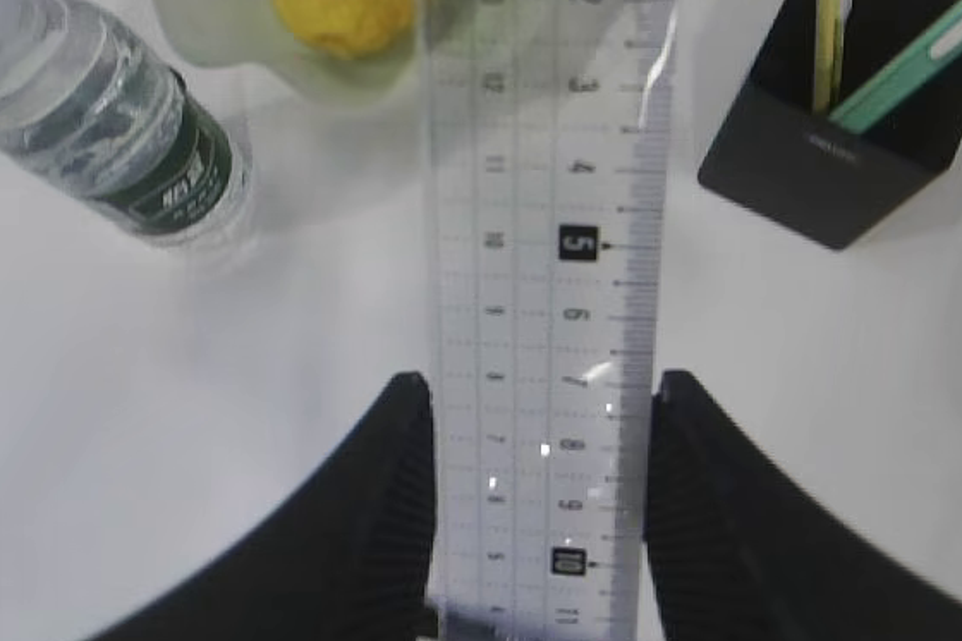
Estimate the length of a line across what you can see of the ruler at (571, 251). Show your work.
Real size: about 3.1 cm
Edge pixels: (432, 251), (660, 251)
Size in the image = 660 - 432 = 228 px
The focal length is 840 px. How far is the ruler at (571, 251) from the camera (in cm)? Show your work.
Distance from the camera = focal length * real size / size in the image = 840 * 3.1 / 228 = 11.4 cm
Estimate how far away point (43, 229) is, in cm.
39.1
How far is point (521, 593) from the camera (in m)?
0.134
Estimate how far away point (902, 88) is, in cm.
33.2
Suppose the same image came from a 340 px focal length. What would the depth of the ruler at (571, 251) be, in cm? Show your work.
Distance from the camera = focal length * real size / size in the image = 340 * 3.1 / 228 = 4.6 cm
